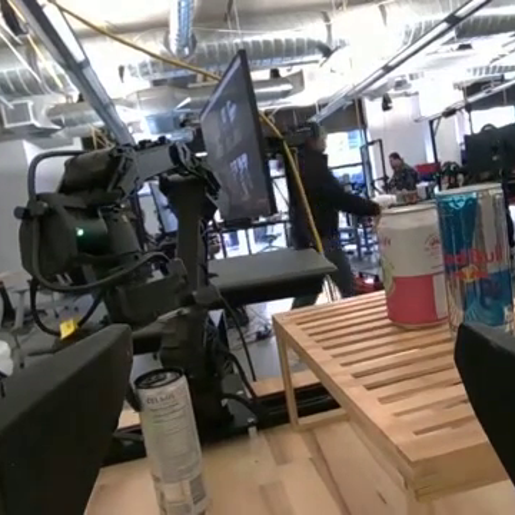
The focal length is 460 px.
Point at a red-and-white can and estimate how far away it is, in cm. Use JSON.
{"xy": [409, 228], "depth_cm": 45.3}
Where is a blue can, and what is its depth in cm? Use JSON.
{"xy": [474, 205], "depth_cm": 37.4}
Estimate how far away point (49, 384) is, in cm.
7.4
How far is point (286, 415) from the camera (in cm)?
67.8
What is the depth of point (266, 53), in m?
4.569
